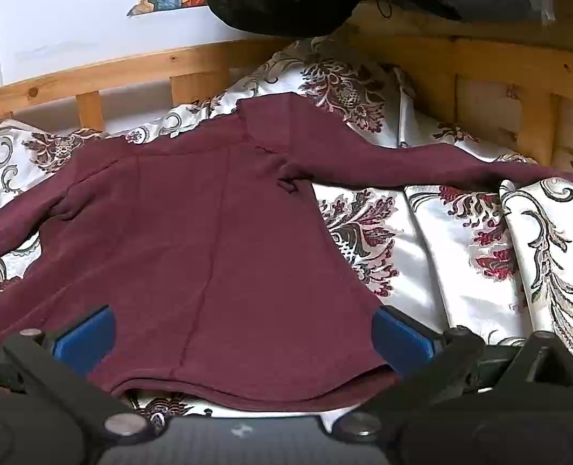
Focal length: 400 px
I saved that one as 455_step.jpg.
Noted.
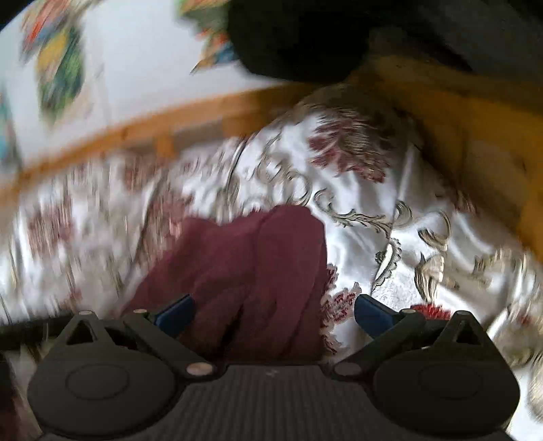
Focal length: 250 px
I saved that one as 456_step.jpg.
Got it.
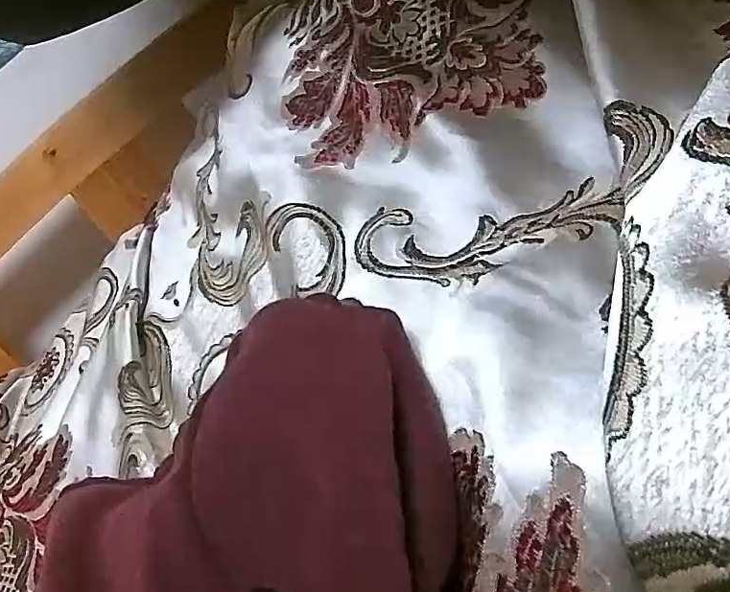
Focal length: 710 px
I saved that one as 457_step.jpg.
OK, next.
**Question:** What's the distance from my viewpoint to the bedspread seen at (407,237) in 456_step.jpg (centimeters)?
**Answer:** 20.2 cm or so.

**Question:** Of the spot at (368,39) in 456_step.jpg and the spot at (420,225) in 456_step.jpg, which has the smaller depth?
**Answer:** It looks like the spot at (420,225) in 456_step.jpg is nearer.

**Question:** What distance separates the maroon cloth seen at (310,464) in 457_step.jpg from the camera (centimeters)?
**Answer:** Approximately 14.3 cm.

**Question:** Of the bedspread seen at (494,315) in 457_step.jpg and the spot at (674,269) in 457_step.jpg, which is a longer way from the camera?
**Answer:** The bedspread seen at (494,315) in 457_step.jpg, I'd say.

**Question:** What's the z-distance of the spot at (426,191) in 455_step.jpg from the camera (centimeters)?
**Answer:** About 35.6 cm.

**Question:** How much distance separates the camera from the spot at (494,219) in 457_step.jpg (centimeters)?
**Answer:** 24.9 cm.

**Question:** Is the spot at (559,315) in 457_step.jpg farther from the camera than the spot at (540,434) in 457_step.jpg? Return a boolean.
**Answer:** true

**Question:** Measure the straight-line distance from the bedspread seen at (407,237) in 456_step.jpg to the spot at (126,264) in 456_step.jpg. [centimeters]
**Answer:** Somewhere around 37.1 cm.

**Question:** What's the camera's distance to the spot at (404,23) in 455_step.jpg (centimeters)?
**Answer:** Roughly 57.7 cm from the viewpoint.

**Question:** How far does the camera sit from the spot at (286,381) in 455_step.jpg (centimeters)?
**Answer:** Looks like 23.5 cm.

